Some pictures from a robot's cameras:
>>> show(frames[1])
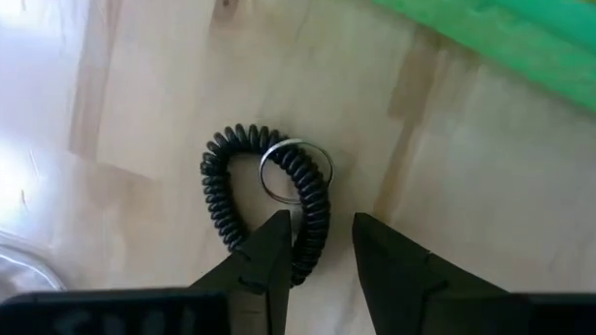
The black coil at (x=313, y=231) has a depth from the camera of 10 centimetres.
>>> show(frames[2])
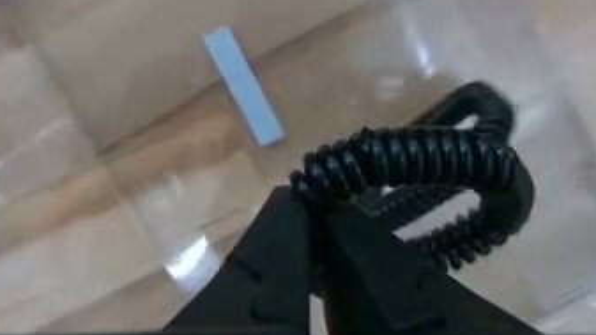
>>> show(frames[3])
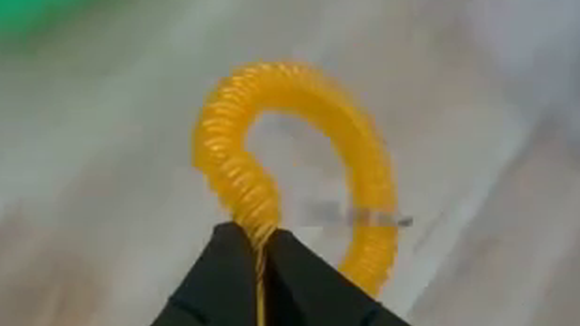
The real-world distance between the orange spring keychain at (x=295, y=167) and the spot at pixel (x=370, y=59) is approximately 6 centimetres.
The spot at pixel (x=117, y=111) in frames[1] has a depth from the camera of 11 centimetres.
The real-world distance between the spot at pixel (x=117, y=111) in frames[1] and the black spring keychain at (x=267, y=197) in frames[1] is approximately 6 centimetres.
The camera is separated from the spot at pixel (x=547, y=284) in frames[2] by 21 centimetres.
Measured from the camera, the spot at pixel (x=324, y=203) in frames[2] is 10 centimetres away.
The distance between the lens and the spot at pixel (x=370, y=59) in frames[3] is 27 centimetres.
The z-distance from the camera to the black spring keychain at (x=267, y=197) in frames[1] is 11 centimetres.
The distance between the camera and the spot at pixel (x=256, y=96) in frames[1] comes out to 10 centimetres.
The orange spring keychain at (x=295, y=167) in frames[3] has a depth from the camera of 24 centimetres.
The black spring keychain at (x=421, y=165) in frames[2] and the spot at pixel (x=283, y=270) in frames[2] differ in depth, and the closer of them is the spot at pixel (x=283, y=270) in frames[2].
